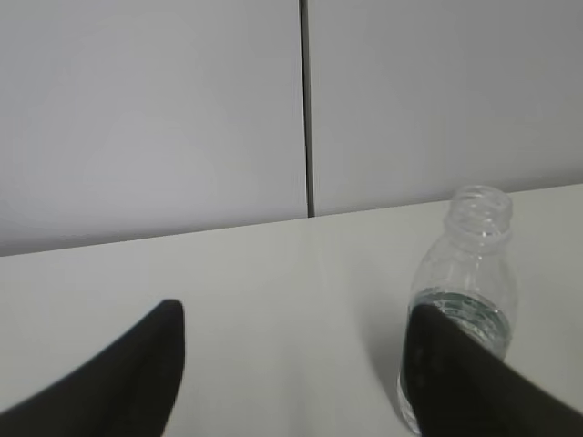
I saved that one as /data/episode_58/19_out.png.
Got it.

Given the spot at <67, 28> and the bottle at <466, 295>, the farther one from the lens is the spot at <67, 28>.
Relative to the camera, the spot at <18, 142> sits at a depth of 465 mm.
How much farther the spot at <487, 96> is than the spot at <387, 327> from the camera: 136 mm.
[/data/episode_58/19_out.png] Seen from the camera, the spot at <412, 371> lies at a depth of 114 mm.
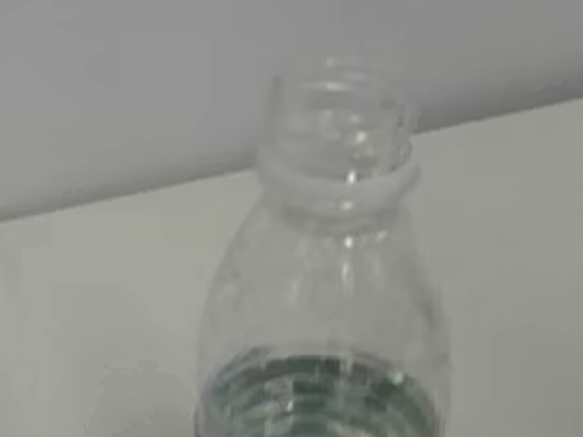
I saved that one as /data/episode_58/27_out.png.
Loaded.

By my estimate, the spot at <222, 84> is 529 mm from the camera.
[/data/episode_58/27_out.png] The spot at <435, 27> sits 573 mm from the camera.
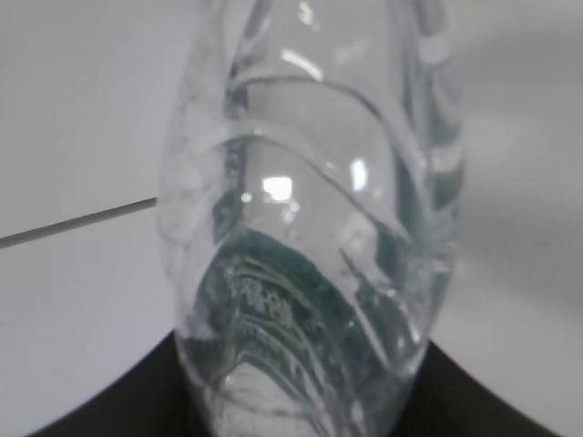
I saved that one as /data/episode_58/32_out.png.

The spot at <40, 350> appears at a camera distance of 363 mm.
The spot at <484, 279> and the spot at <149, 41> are 320 mm apart.
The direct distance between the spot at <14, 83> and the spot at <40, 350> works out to 208 mm.
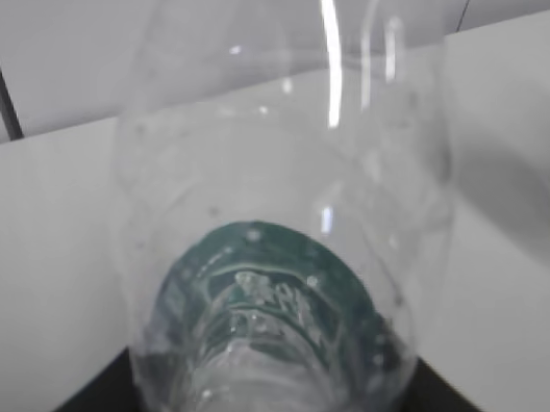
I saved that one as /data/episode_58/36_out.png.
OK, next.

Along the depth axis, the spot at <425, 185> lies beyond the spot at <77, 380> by 101 mm.
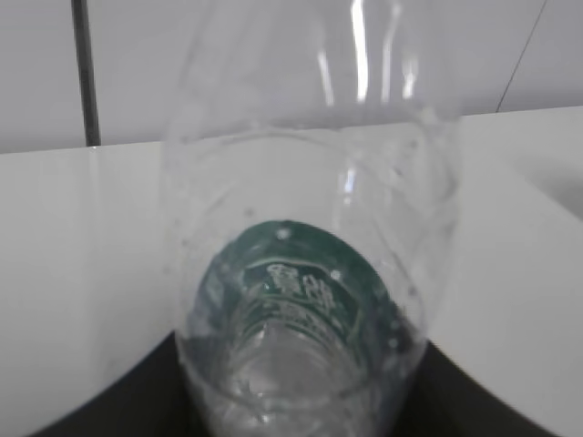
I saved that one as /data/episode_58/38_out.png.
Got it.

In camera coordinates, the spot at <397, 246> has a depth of 259 mm.
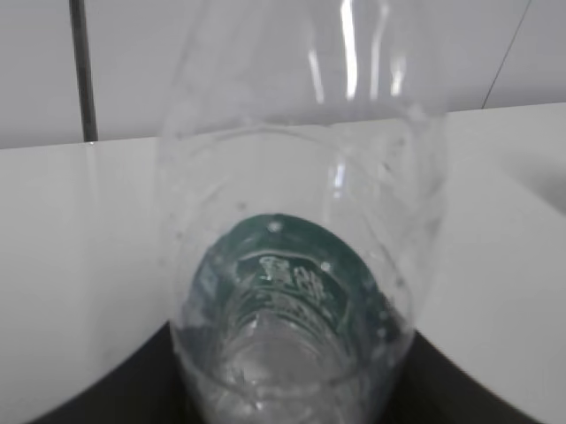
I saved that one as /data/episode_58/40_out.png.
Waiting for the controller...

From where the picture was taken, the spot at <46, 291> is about 186 mm away.
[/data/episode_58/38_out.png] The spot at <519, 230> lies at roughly 286 mm from the camera.
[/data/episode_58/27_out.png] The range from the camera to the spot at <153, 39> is 498 mm.
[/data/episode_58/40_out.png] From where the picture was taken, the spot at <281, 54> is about 337 mm away.
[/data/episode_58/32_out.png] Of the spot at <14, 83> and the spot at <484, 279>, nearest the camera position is the spot at <484, 279>.
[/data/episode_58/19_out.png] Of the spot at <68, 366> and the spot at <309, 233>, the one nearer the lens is the spot at <68, 366>.
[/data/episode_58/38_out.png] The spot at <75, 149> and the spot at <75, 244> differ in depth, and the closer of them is the spot at <75, 244>.
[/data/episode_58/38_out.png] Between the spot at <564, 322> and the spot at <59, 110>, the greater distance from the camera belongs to the spot at <59, 110>.
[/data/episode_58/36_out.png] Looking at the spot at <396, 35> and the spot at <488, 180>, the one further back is the spot at <396, 35>.
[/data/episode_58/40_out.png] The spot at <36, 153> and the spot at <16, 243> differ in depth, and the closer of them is the spot at <16, 243>.
